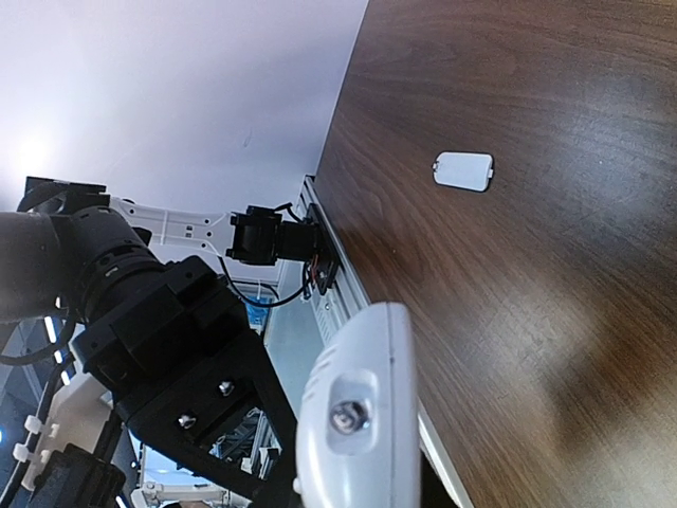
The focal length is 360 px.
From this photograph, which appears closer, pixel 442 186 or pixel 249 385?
pixel 249 385

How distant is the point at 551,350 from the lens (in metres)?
0.173

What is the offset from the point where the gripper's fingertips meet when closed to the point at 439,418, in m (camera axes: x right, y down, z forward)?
(0.073, 0.075, 0.161)

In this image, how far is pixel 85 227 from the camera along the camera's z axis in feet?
0.530

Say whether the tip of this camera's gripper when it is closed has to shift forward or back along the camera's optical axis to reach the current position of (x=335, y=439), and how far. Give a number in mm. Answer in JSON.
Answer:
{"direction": "back", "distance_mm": 47}

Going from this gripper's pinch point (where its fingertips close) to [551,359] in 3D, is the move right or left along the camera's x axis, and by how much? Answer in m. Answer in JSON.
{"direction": "right", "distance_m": 0.115}

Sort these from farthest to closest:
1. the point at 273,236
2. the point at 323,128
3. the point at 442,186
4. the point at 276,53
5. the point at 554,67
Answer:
the point at 323,128
the point at 276,53
the point at 273,236
the point at 442,186
the point at 554,67

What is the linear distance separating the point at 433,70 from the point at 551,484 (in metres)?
0.361

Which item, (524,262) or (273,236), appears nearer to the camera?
(524,262)

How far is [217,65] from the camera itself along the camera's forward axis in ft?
1.888

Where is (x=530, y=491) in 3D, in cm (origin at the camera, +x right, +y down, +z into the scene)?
(11.0, 14.1, 15.9)

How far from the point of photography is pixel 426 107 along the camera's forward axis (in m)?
0.331

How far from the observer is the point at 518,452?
17.6 cm

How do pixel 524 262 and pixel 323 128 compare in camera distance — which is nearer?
pixel 524 262

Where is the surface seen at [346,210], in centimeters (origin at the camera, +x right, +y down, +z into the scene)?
(0.4, -5.9, 50.7)

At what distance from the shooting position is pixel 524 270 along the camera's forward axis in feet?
0.662

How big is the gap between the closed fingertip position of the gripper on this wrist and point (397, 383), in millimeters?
56

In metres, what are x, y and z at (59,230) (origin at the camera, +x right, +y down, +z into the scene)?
(-0.154, -0.012, 0.152)

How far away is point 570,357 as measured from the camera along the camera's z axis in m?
0.160

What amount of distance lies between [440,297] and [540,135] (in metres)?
0.146

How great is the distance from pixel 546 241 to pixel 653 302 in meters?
0.077

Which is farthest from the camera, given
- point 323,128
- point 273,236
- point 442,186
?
point 323,128

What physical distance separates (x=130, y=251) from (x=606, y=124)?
0.860 feet

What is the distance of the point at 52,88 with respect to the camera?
19.64 inches

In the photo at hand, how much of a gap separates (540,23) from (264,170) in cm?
61.0

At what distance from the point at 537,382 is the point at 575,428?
1.47 inches

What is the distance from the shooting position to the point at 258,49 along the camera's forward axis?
1.894ft
